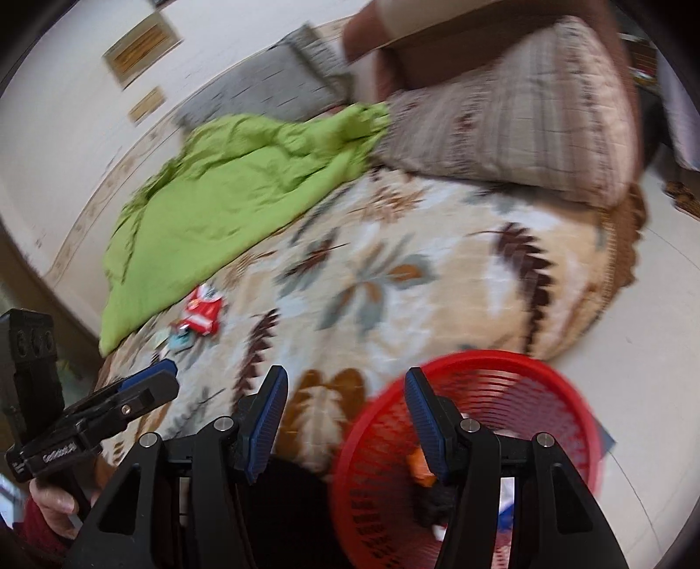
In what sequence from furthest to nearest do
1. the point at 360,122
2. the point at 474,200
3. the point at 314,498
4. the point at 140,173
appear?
the point at 140,173, the point at 360,122, the point at 474,200, the point at 314,498

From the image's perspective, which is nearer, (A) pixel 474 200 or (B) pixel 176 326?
(A) pixel 474 200

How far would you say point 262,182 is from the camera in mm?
724

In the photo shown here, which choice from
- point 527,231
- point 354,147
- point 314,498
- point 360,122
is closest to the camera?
point 314,498

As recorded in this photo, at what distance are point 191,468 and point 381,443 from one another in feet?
0.65

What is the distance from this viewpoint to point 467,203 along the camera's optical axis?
353 millimetres

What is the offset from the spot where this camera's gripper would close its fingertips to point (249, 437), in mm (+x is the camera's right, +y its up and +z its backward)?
(-31, -6, 56)

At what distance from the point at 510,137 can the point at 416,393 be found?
1.241 feet

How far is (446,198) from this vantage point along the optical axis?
395 millimetres

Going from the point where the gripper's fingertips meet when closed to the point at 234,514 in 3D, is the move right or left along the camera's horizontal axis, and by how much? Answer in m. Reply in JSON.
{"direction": "left", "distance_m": 0.027}

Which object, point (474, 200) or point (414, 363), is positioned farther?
point (474, 200)

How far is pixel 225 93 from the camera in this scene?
668 mm

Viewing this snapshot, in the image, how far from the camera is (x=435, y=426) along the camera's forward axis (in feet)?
0.26

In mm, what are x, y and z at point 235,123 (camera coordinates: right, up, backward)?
(-359, 585, -682)

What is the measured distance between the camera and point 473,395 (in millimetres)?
225

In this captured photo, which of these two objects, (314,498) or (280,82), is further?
(280,82)

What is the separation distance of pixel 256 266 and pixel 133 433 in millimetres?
448

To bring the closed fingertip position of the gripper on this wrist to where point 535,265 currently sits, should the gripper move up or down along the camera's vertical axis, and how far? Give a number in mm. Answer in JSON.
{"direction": "up", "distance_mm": 77}

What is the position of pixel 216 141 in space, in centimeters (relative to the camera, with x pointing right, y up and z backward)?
(-43.3, 53.9, -70.7)

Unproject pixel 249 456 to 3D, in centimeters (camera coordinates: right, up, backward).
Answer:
(-2.8, -4.6, -6.6)

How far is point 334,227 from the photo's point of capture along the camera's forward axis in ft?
1.69

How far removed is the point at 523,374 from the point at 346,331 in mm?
194

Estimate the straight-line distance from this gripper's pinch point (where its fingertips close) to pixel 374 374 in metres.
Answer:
0.14

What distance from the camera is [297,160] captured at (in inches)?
26.43

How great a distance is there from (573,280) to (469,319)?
0.15 m

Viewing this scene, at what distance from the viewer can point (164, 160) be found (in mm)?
817

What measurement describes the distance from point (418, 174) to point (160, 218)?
32.08 inches
